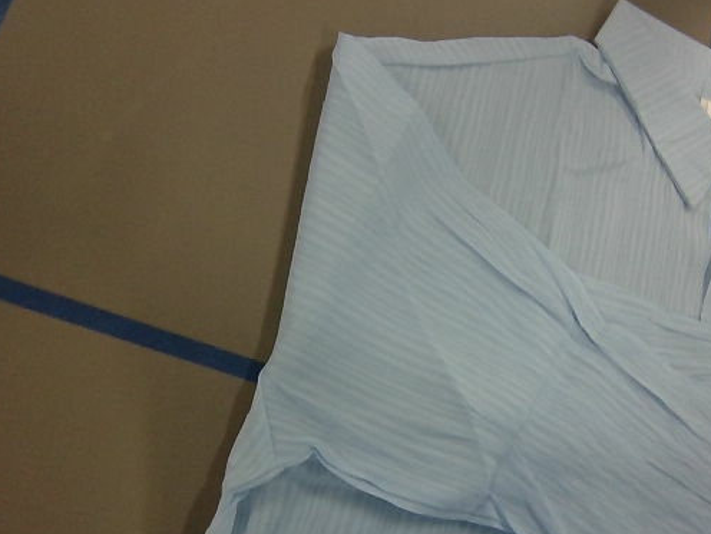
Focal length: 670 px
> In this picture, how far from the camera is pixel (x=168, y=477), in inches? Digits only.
11.4
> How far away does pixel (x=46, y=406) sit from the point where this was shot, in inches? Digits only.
11.1
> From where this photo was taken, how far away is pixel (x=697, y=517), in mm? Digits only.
362
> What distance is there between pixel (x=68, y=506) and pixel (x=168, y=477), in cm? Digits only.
4.1
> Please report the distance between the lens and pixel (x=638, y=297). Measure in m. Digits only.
0.390
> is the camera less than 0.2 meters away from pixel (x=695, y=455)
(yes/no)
No.
